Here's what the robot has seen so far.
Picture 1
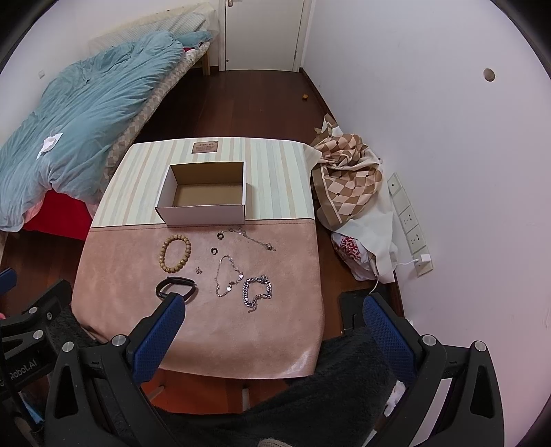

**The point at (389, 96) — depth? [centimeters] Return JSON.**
{"result_cm": 71.0}

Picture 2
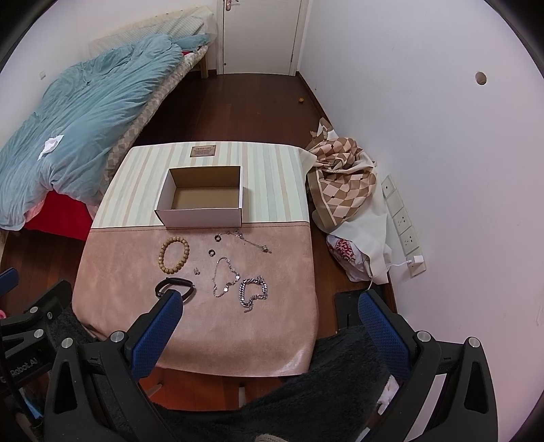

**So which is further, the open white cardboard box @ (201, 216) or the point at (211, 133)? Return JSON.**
{"result": "point at (211, 133)"}

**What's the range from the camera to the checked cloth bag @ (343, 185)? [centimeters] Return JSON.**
{"result_cm": 88.2}

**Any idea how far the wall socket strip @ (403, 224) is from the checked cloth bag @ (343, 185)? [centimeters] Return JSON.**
{"result_cm": 31.5}

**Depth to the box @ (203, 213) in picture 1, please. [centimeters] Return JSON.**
{"result_cm": 40.1}

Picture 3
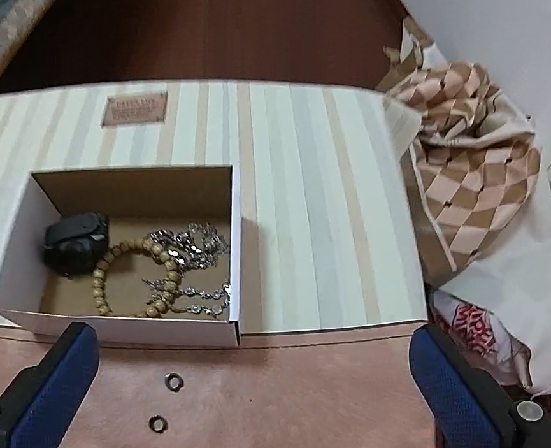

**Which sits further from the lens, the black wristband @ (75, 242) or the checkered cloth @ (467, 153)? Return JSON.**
{"result": "checkered cloth"}

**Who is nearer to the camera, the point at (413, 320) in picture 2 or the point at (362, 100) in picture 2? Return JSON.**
{"result": "point at (413, 320) in picture 2"}

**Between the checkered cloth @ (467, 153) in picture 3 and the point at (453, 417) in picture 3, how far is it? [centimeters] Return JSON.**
{"result_cm": 74.6}

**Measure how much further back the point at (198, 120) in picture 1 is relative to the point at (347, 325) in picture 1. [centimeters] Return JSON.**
{"result_cm": 57.0}

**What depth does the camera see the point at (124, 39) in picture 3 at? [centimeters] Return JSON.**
{"result_cm": 122.0}

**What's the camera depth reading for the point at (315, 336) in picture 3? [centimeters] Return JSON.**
{"result_cm": 29.7}

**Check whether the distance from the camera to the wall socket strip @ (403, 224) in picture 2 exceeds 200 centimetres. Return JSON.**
{"result": false}

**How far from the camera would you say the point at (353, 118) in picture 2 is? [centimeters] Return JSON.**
{"result_cm": 103.5}

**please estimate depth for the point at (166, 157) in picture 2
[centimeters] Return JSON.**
{"result_cm": 54.8}

